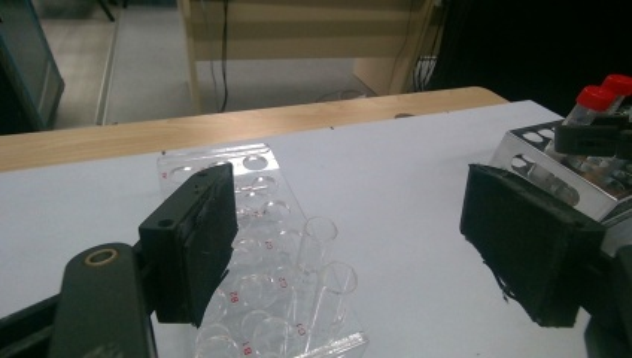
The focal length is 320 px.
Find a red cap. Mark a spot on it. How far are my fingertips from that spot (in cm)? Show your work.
Where the fingertips would meet: pixel (344, 184), depth ~ 11.2 cm
Red cap: pixel (595, 97), depth ~ 24.4 cm
Ahead = object depth - fingertip depth = 24.4 - 11.2 = 13.2 cm
Right of the fingertips ~ 20.3 cm
Down from the fingertips ~ -6.4 cm
Total distance = sqrt(ahead**2 + right**2 + down**2) = sqrt(13.2**2 + 20.3**2 + (-6.4)**2) = 25.0 cm
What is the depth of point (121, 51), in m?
2.23
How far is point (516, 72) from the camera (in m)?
1.16
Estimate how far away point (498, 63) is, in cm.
122.7
